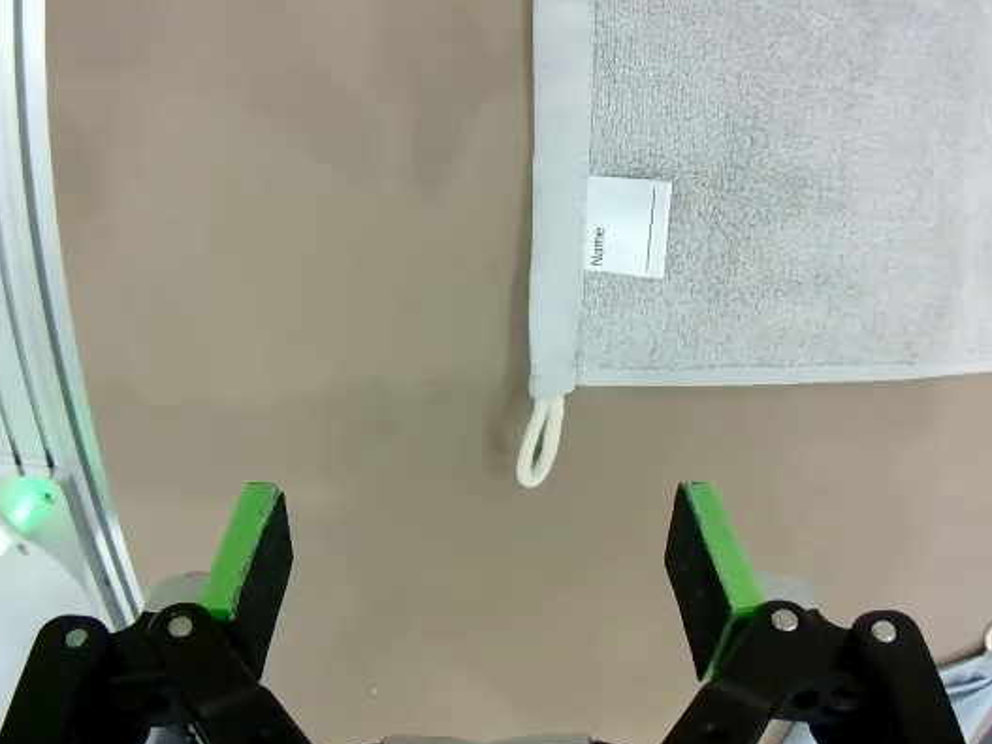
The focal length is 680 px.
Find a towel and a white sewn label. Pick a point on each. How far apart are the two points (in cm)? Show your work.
Towel: at (810, 106), depth ≈ 20.0 cm
White sewn label: at (625, 225), depth ≈ 21.5 cm
Offset in the image plane ≈ 7.6 cm
Depth offset = 21.5 - 20.0 = 1.5 cm
Total distance = √(offset in the image plane² + depth offset²) = √(7.6² + 1.5²) = 7.7 cm
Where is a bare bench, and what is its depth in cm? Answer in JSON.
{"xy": [302, 145], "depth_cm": 20.4}
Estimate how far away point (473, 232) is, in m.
0.216
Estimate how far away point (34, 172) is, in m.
0.337
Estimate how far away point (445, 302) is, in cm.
22.4
